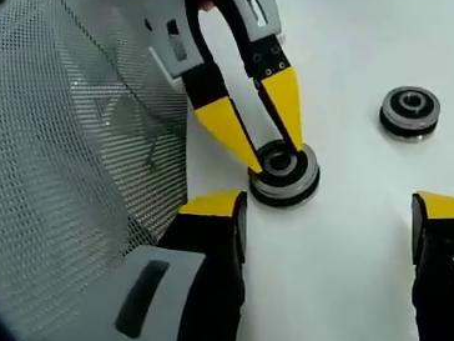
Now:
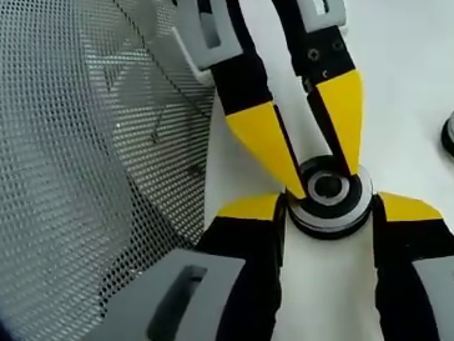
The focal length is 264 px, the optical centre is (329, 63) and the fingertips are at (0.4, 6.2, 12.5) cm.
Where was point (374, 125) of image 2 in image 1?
[320, 113]
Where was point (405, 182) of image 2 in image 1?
[350, 156]
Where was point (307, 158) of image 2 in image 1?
[264, 143]
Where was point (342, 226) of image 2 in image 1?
[294, 193]
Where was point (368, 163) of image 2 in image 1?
[314, 143]
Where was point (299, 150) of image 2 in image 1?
[257, 137]
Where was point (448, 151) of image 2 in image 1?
[386, 127]
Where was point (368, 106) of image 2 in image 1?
[304, 95]
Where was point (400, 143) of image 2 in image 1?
[344, 125]
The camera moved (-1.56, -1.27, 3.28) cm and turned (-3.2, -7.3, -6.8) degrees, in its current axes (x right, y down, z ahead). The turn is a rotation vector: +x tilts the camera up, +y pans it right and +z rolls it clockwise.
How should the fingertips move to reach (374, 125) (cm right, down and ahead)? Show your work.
Same point in image 1: (320, 113)
Lens distortion: too large to triangulate
Depth by eye ≈ 16.8 cm
Right of the camera ≈ 3.0 cm
Down from the camera ≈ 4.1 cm
From the fingertips = (right, down, depth) − fingertips = (3.0, 4.1, 16.8) − (0.4, 6.2, 12.5) = (2.6, -2.1, 4.3) cm
Between the fingers? no
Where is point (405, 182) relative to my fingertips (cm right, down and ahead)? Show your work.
Same point in image 1: (350, 156)
Lens distortion: too large to triangulate
Depth by eye ≈ 13.2 cm
Right of the camera ≈ 4.3 cm
Down from the camera ≈ 6.7 cm
From the fingertips = (right, down, depth) − fingertips = (4.3, 6.7, 13.2) − (0.4, 6.2, 12.5) = (3.9, 0.5, 0.7) cm
Between the fingers? maybe
